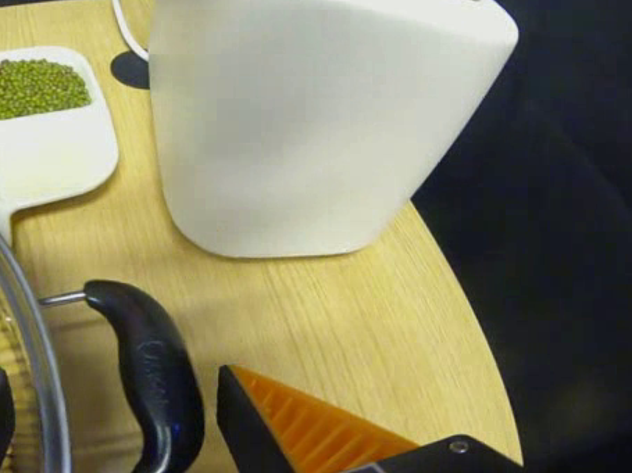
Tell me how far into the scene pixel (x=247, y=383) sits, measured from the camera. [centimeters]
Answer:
13.7 cm
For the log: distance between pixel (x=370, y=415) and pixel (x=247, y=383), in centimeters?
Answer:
8.7 cm
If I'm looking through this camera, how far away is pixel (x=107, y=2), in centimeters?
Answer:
34.7 cm
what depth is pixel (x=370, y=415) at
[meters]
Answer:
0.195 m
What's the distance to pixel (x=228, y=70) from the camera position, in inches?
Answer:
5.1 in
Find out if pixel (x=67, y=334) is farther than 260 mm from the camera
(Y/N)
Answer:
N
